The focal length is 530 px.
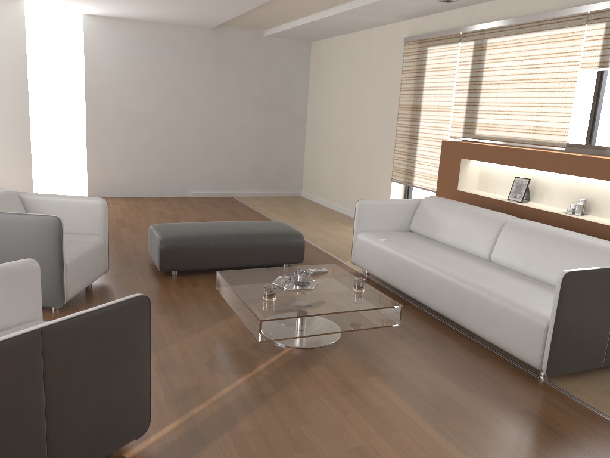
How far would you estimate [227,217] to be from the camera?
6.85 meters

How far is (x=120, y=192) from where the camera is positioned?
7.85 meters

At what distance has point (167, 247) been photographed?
4239 millimetres

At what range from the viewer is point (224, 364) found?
2930mm

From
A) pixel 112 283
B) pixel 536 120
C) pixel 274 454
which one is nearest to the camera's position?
pixel 274 454

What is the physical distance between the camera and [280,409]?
2.52 m

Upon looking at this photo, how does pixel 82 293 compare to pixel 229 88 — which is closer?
pixel 82 293

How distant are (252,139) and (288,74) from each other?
3.91ft

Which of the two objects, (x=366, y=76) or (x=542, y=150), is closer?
(x=542, y=150)

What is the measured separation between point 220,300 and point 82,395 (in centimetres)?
203

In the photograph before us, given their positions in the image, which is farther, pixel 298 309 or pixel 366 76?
pixel 366 76

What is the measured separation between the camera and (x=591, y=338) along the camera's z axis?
2.96 meters

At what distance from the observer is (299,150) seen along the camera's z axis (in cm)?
885

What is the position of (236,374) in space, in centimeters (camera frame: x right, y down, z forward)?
(-37, 78, 283)

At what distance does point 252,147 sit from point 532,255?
5.61 m

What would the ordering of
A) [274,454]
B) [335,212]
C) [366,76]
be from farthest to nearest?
[335,212] > [366,76] > [274,454]

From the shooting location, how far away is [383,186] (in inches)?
263

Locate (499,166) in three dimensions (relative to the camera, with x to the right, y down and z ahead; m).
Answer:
(1.87, -0.61, 5.09)

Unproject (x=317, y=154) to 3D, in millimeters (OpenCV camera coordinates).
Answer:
(195, -1187, 8454)

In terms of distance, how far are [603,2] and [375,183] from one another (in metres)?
3.44

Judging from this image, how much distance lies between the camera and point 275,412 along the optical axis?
8.17 feet

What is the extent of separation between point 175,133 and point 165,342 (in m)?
5.38

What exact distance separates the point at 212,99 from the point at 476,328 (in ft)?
19.5
